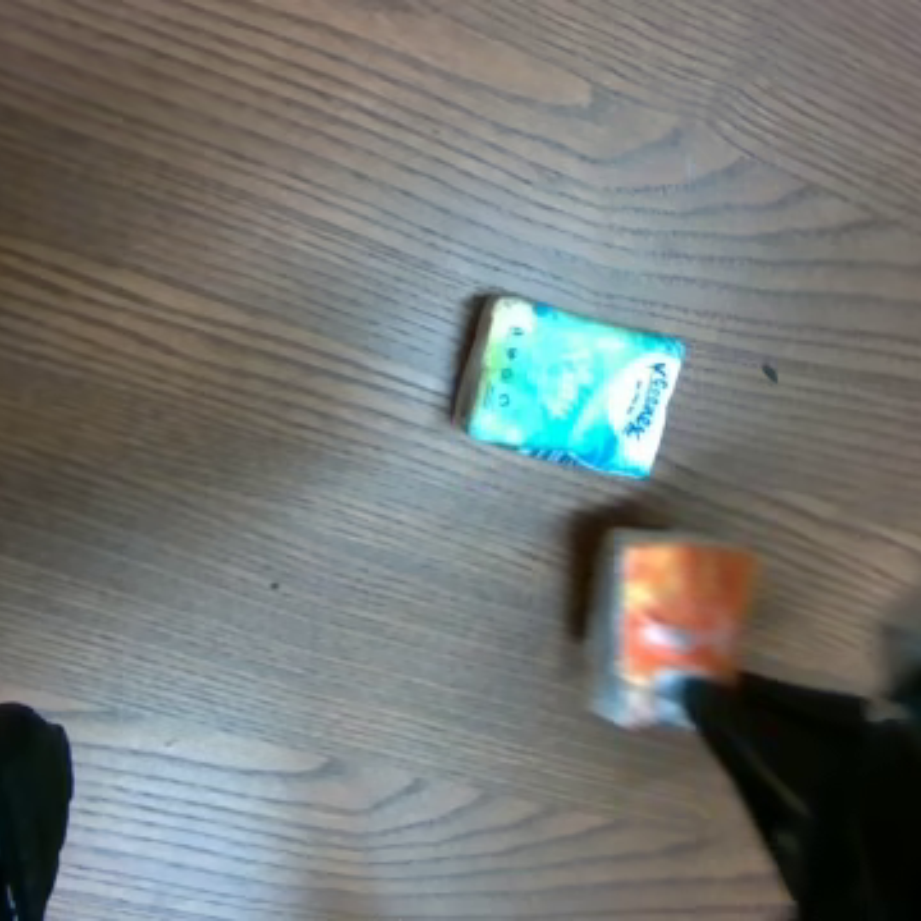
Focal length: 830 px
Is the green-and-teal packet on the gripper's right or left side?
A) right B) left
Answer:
A
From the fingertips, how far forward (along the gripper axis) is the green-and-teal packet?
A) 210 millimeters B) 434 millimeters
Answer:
A
